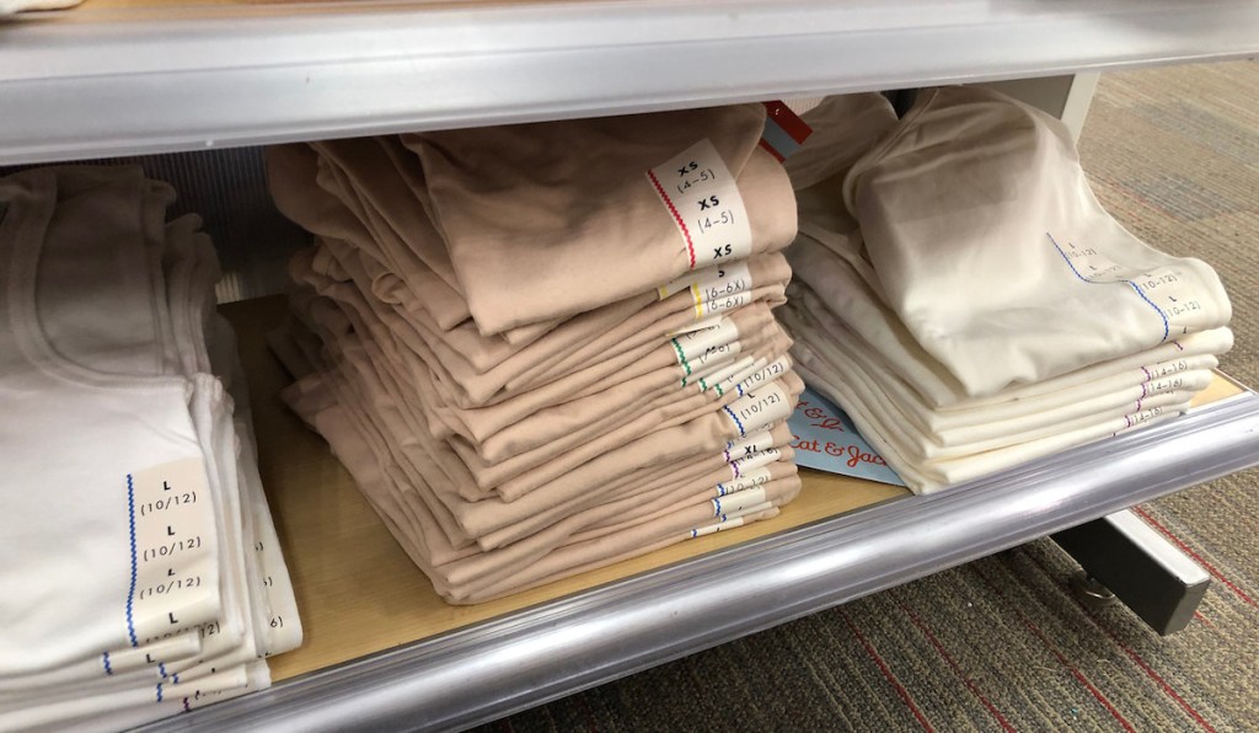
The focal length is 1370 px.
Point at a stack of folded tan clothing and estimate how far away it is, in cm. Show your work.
Position in the image: (547, 336)
Opposite edges: (295, 314), (786, 356)
Span in pixels = sqrt((786 - 295)**2 + (356 - 314)**2) = 493 px
True span ~ 27.1 cm
Distance from the camera = focal length * true span / span in pixels = 1370 * 27.1 / 493 = 75.3 cm
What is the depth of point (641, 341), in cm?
75.6
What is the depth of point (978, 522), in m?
0.881
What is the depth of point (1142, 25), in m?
0.717
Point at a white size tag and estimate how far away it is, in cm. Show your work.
Position in the image: (171, 551)
Opposite edges: (167, 637), (175, 461)
Span in pixels = sqrt((175 - 167)**2 + (637 - 461)**2) = 176 px
True span ~ 8.6 cm
Distance from the camera = focal length * true span / span in pixels = 1370 * 8.6 / 176 = 66.9 cm
